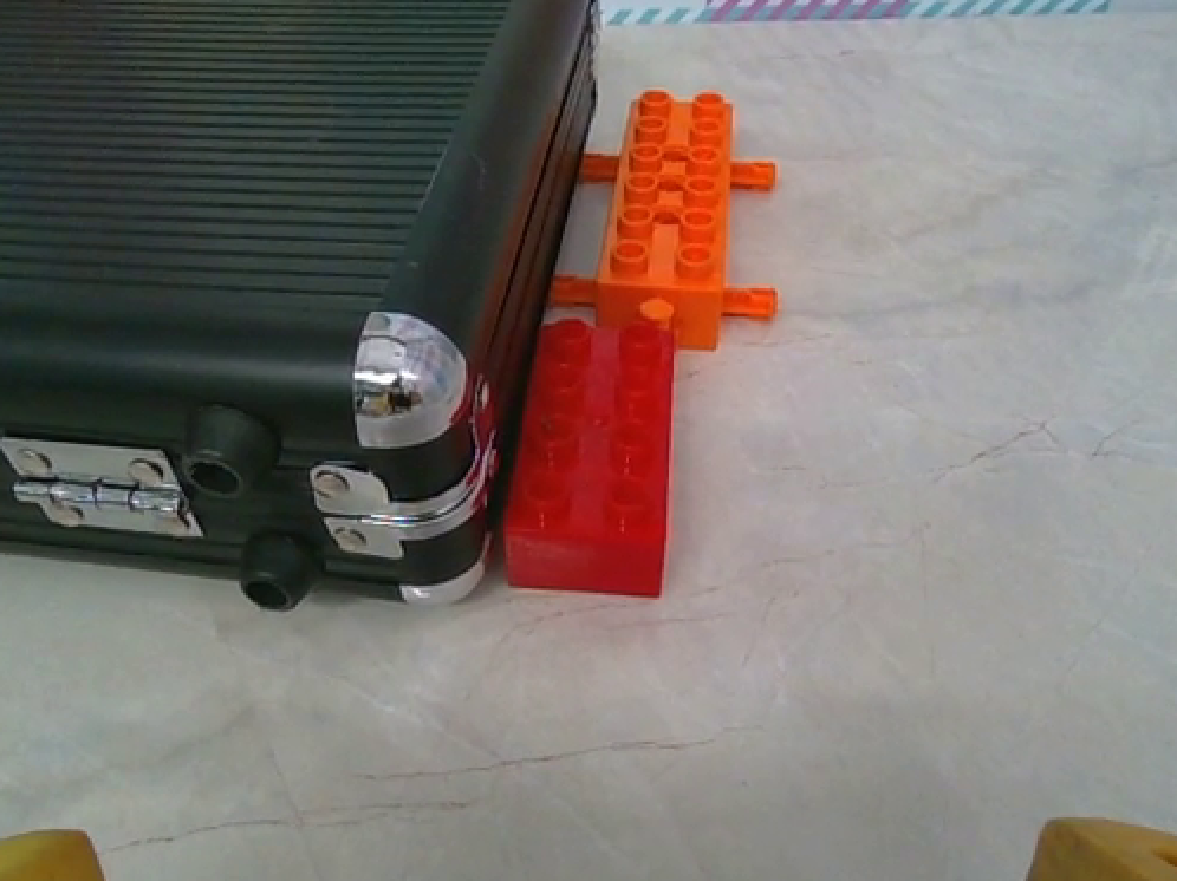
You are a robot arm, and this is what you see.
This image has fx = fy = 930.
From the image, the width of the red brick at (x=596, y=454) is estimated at 3.1 cm.
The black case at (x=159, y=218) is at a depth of 16.9 cm.
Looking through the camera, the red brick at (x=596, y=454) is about 19.2 cm away.
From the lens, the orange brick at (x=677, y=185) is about 25.6 cm away.
